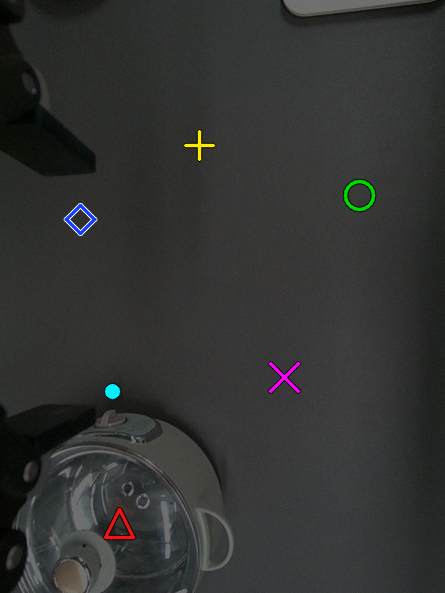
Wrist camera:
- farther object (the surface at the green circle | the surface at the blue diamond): the surface at the blue diamond
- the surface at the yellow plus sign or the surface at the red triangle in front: the surface at the red triangle
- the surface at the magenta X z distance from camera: 21.2 inches
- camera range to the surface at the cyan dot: 23.2 inches
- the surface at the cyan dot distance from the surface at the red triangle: 7.2 inches
